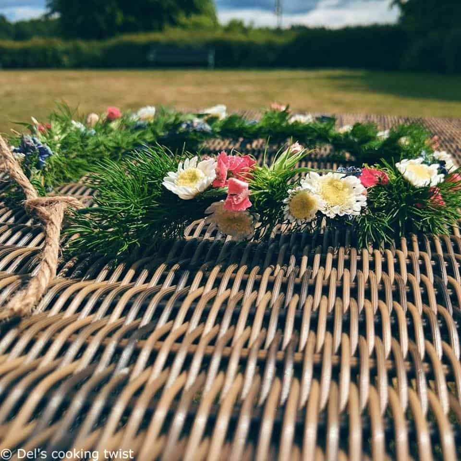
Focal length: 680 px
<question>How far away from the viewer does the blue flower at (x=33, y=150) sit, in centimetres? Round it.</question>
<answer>Roughly 35 cm from the viewpoint.</answer>
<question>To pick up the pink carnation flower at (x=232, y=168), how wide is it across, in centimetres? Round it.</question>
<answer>2 cm or so.</answer>
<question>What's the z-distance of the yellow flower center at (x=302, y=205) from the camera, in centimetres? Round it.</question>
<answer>29 cm or so.</answer>
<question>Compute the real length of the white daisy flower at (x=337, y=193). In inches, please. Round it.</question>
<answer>Best guess, 1 in.</answer>
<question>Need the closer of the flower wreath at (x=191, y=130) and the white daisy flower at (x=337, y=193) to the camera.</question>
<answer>The white daisy flower sits closer.</answer>
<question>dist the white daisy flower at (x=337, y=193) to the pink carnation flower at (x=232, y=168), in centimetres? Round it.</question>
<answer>They're about 5 cm apart.</answer>
